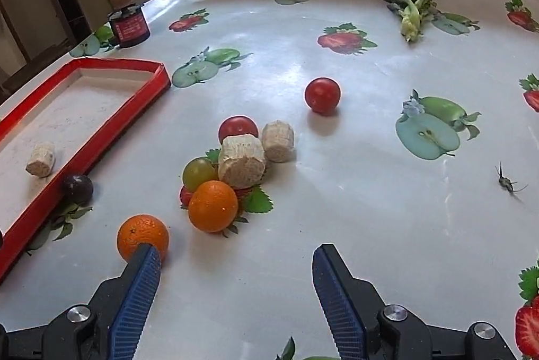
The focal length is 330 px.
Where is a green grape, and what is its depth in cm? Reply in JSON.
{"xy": [200, 170], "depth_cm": 24.1}
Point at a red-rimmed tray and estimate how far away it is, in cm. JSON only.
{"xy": [103, 74], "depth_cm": 42.5}
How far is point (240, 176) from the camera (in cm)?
23.5
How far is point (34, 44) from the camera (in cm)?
182.4
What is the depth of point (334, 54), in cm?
35.1
